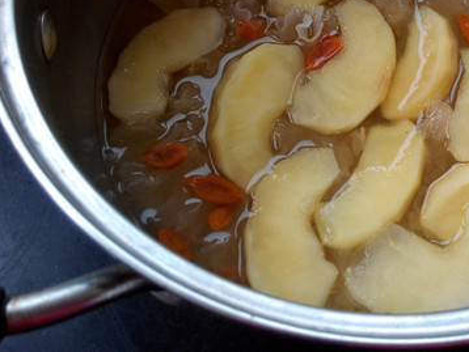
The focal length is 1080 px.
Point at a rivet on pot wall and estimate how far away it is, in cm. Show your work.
Position in the image: (47, 34)
Endpoints: (45, 9), (50, 60)
Apparent size = sqrt((50 - 45)^2 + (60 - 9)^2) = 51 px
True size: about 1.8 cm
Distance from the camera = focal length * true size / apparent size = 1080 * 1.8 / 51 = 38.1 cm
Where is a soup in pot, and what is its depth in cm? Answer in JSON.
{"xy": [351, 100], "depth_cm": 39.8}
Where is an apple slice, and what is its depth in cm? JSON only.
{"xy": [432, 267], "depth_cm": 36.5}
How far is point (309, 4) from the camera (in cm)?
41.9
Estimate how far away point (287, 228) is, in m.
0.372
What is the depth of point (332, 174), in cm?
38.4
